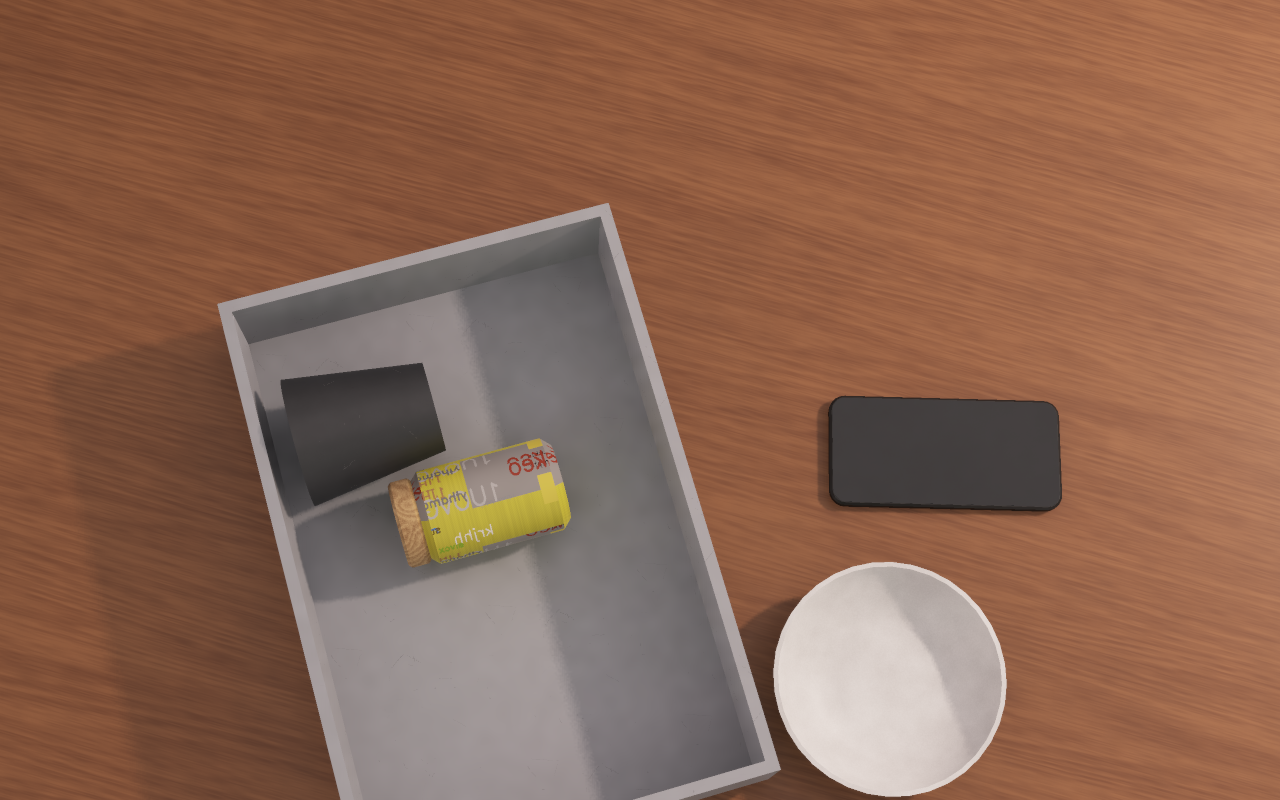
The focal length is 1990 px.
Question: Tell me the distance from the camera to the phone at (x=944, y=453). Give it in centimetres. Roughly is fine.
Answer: 133 centimetres

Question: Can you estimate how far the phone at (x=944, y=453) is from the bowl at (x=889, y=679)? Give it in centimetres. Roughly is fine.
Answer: 16 centimetres

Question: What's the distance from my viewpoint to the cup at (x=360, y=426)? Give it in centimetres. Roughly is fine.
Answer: 125 centimetres

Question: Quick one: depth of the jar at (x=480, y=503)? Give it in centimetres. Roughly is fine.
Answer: 126 centimetres

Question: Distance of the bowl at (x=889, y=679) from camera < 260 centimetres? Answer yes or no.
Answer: Yes

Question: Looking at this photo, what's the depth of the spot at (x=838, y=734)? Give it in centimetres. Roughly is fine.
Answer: 128 centimetres

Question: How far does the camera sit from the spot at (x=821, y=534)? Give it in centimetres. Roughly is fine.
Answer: 133 centimetres

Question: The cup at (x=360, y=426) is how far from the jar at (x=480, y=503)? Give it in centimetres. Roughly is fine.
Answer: 9 centimetres

